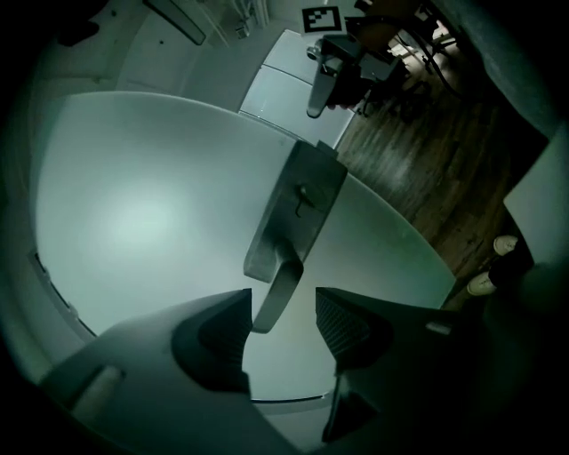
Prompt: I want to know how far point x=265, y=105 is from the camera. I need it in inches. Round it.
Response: I'd say 91 inches.

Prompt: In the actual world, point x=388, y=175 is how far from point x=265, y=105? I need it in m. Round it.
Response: Around 2.81 metres, point to point.

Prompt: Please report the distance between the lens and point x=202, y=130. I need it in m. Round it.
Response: It's about 0.13 metres away.

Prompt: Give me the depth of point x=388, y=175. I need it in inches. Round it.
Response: About 46 inches.

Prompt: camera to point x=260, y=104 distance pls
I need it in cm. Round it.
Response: It's 230 centimetres away.

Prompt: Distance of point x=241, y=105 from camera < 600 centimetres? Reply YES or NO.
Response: YES

